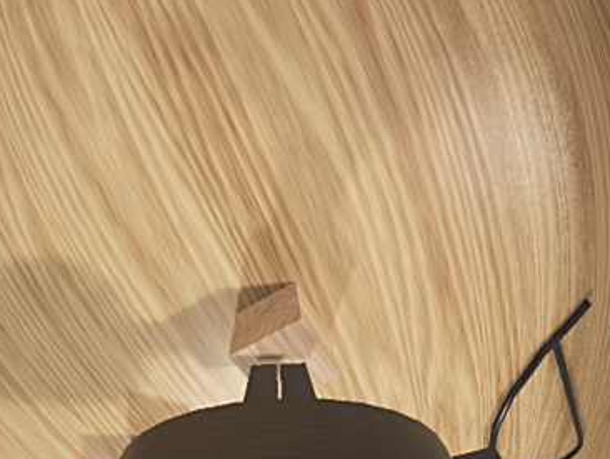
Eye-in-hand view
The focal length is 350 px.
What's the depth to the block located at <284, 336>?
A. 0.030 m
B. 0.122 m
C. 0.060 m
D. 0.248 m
B.
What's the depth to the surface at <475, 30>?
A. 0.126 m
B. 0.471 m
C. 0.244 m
A.
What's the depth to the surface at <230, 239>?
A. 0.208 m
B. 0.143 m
B.
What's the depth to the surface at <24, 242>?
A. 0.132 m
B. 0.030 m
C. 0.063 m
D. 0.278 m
A.
